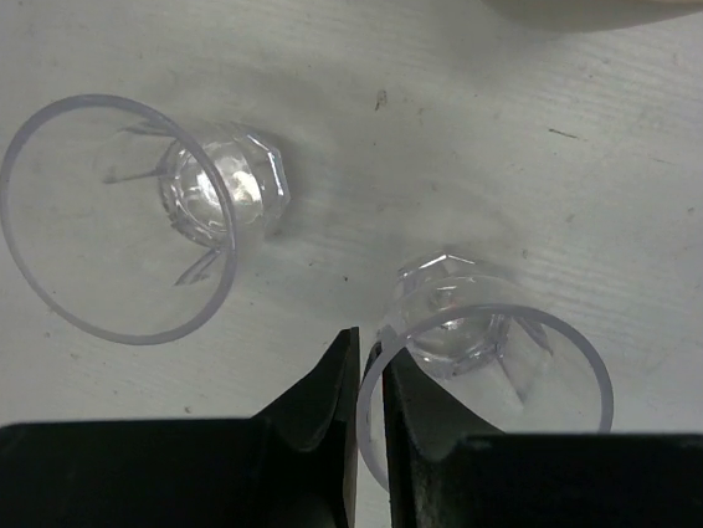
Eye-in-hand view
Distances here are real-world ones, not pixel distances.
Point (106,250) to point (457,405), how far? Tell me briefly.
Roughly 174 mm.
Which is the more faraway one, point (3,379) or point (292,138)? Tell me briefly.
My answer is point (3,379).
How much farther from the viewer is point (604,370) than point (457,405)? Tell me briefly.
About 95 mm further away.
